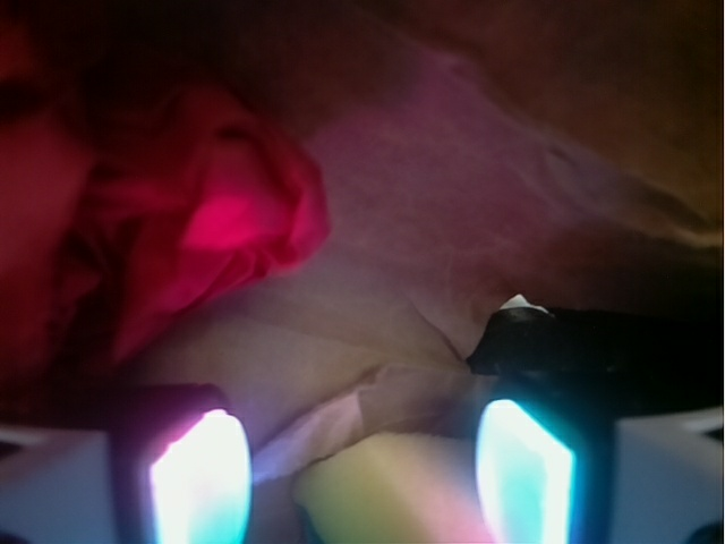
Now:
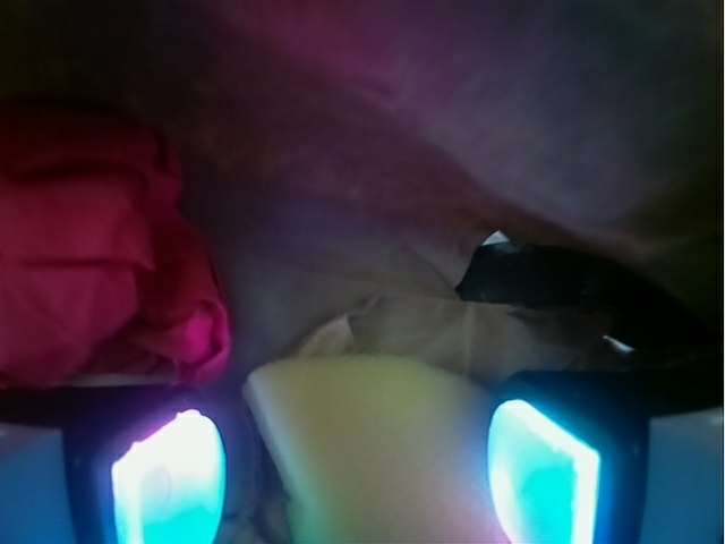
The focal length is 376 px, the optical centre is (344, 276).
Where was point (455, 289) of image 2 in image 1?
[466, 360]
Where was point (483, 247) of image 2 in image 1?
[498, 313]
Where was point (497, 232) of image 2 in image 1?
[518, 296]
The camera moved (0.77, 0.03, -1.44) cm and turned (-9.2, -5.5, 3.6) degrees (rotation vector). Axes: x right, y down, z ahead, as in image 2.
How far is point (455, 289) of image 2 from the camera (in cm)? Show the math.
Same point in image 1: (466, 360)
Lens distortion: small
Without the rotation = (466, 360) rotated by (9.2, 5.5, -3.6) degrees = (508, 291)
Disparity in x = 508 - 455 = 53 px
Pixels from centre = 508 - 344 = 164 px
Depth = (focal length * move right - pixels from centre * move ahead) / disparity = (376 * 0.77 - 164 * (-1.44)) / 53 = (289.52 - (-236.16)) / 53 = 525.68 / 53 = 9.9 cm
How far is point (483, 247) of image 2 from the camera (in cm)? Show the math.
Same point in image 1: (498, 313)
Lens distortion: small
Without the rotation = (498, 313) rotated by (9.2, 5.5, -3.6) degrees = (542, 241)
Disparity in x = 542 - 483 = 59 px
Pixels from centre = 542 - 344 = 198 px
Depth = (focal length * move right - pixels from centre * move ahead) / disparity = (376 * 0.77 - 198 * (-1.44)) / 59 = (289.52 - (-285.12)) / 59 = 574.64 / 59 = 9.7 cm
